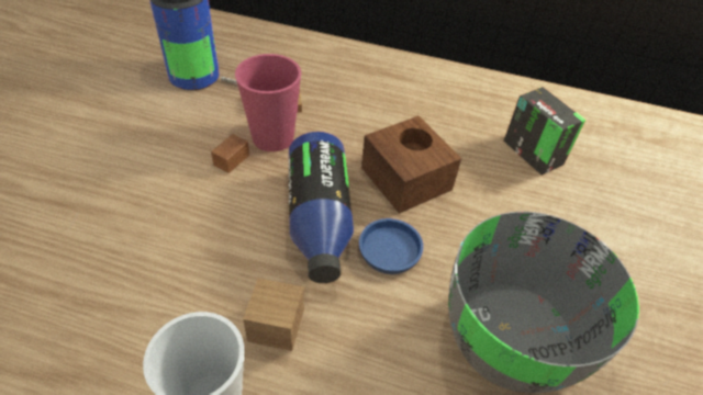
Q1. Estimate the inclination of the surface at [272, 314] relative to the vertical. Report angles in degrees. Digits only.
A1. 90

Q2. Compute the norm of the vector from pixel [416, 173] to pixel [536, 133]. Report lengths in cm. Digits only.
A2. 16.3

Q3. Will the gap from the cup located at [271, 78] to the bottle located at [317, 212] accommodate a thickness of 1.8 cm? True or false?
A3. True.

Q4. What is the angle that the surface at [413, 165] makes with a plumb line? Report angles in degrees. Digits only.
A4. 90

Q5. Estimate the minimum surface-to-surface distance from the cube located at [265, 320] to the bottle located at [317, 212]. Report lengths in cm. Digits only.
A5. 1.8

